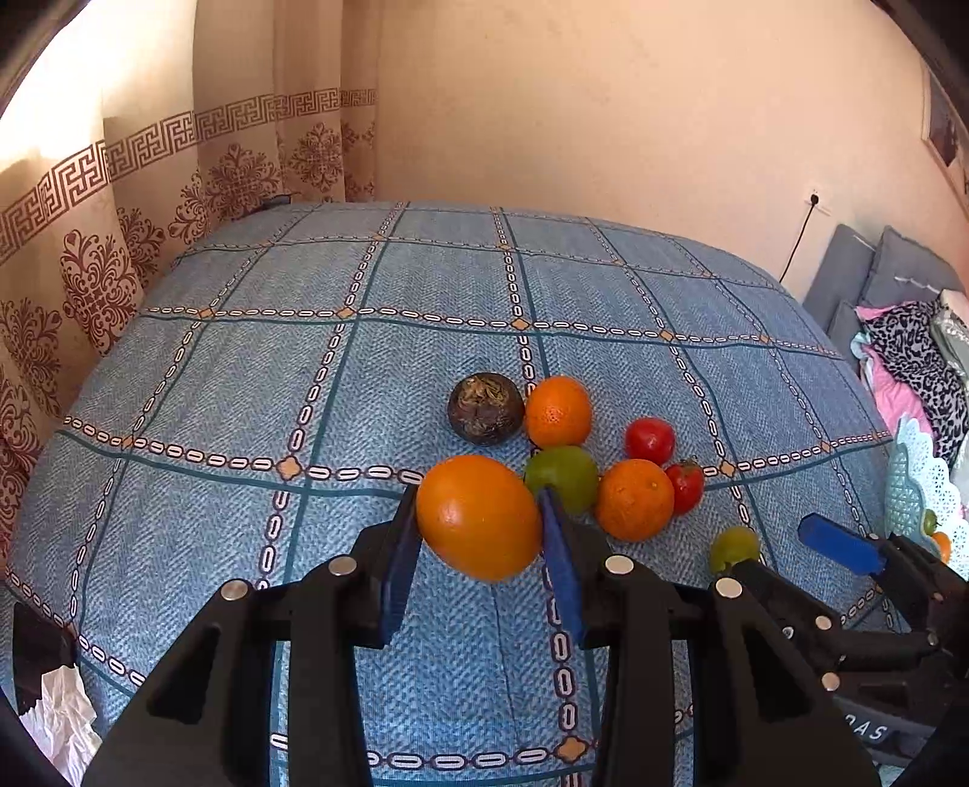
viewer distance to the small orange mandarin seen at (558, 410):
17.7 centimeters
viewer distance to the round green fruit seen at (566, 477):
15.4 centimeters
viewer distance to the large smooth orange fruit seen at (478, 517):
9.9 centimeters
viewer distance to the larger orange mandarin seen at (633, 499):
15.0 centimeters
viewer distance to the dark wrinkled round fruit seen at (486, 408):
18.5 centimeters
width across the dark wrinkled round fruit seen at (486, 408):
4.0 centimeters
